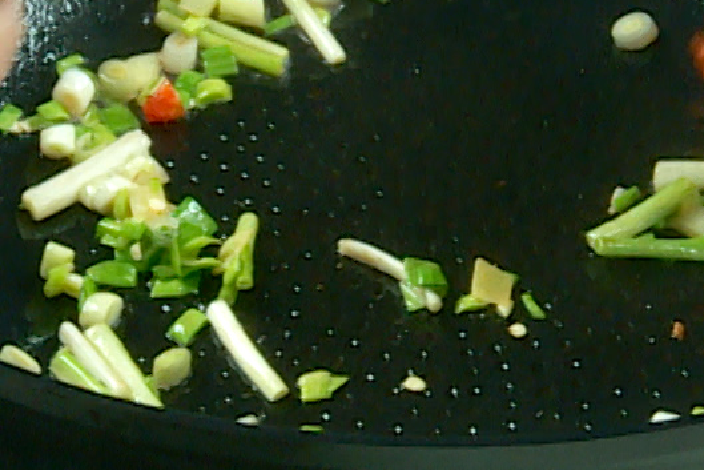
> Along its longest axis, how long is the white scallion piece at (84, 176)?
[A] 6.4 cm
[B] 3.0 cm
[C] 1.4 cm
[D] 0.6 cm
[B]
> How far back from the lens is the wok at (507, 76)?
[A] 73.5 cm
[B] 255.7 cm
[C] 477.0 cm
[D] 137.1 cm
[A]
